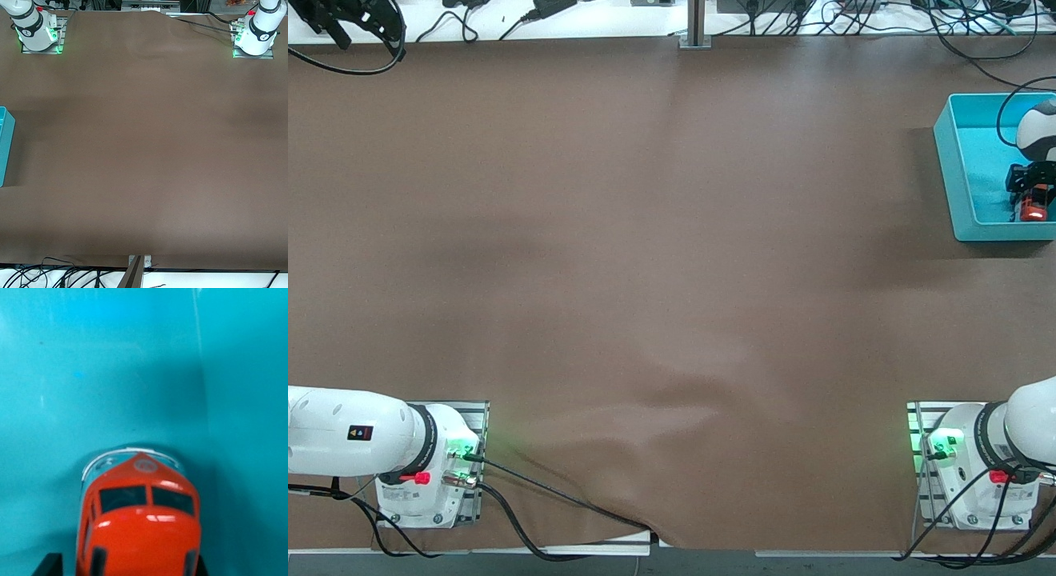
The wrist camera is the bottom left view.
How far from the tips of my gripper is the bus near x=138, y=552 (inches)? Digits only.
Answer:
2.4
